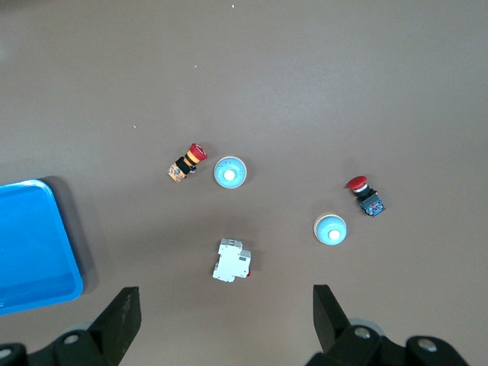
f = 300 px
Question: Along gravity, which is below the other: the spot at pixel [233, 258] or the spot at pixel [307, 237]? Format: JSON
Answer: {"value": "spot at pixel [307, 237]"}

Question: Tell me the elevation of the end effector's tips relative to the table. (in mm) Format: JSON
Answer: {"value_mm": 435}

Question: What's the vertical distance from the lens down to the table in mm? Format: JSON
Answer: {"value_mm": 585}

